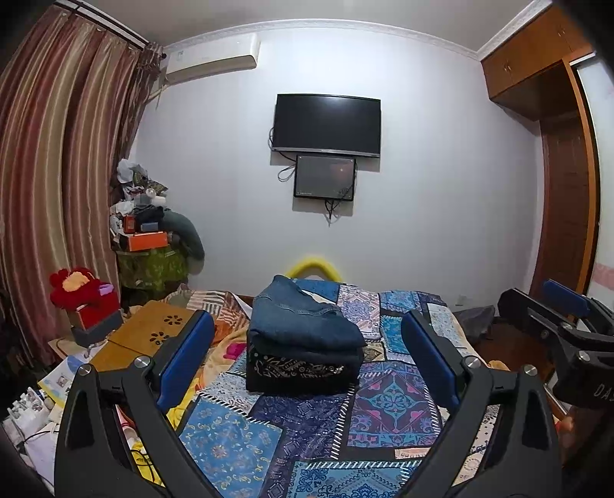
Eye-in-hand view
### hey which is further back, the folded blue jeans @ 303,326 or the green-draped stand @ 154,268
green-draped stand

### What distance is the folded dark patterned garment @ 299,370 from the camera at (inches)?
17.1

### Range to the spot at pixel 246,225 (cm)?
160.2

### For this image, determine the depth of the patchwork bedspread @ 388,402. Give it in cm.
39.2

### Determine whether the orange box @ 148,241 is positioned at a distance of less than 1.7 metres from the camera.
Yep

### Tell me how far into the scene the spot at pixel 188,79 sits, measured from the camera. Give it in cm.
138.0

